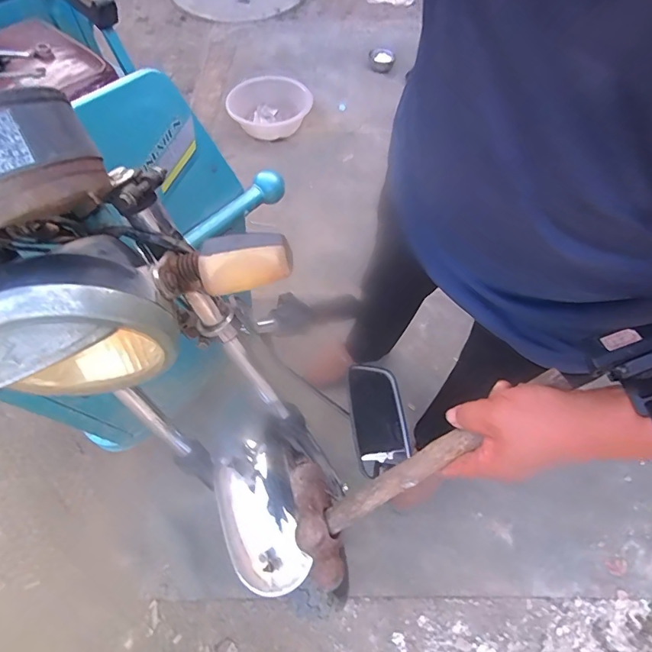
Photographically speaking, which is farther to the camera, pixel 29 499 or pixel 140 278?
pixel 29 499

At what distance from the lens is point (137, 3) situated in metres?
2.136

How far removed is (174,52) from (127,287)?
2.029 metres

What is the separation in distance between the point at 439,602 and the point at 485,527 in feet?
0.637

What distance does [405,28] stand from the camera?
77.97 inches

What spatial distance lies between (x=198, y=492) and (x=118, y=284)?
790mm

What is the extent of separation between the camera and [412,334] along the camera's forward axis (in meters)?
1.207

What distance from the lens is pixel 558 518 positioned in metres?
1.002

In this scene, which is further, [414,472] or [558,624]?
[558,624]

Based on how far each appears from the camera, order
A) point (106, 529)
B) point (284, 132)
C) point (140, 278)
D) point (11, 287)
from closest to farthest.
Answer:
point (11, 287) < point (140, 278) < point (106, 529) < point (284, 132)

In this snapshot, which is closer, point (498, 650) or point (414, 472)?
point (414, 472)

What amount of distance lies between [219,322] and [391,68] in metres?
1.797

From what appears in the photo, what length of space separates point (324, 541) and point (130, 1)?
2.681 m

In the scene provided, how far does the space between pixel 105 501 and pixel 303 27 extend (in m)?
2.174

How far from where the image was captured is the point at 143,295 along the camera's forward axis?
389 mm

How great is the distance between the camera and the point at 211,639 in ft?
2.952

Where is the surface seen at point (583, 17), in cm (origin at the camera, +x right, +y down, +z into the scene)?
(10.7, -12.8, 17.9)

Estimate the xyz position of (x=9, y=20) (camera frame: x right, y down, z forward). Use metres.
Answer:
(-0.669, -0.645, 0.916)

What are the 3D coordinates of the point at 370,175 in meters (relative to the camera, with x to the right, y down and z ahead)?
(0.163, -0.548, 1.583)

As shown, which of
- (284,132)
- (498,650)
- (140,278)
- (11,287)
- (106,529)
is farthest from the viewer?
(284,132)

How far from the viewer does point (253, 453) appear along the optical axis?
72.0 centimetres

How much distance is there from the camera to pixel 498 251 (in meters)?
0.375

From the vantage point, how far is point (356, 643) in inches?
35.29
